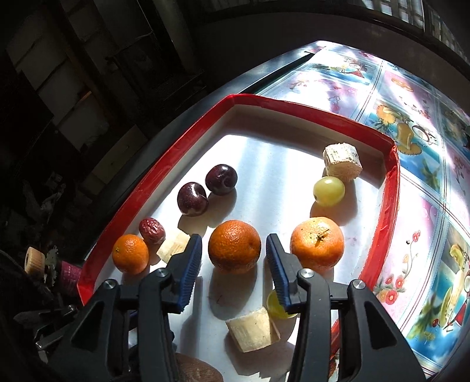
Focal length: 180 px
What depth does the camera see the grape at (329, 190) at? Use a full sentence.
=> The grape at (329, 190) has a depth from the camera of 11.7 centimeters.
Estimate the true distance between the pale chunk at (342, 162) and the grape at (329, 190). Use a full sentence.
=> Measured in 3D, the distance from the pale chunk at (342, 162) to the grape at (329, 190) is 2.5 centimeters.
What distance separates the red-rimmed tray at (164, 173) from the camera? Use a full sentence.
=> The camera depth at the red-rimmed tray at (164, 173) is 17.7 centimeters.
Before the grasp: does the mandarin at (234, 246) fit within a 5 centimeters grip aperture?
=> yes
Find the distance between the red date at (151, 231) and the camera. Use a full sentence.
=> From where the picture was taken, the red date at (151, 231) is about 14.2 centimeters away.
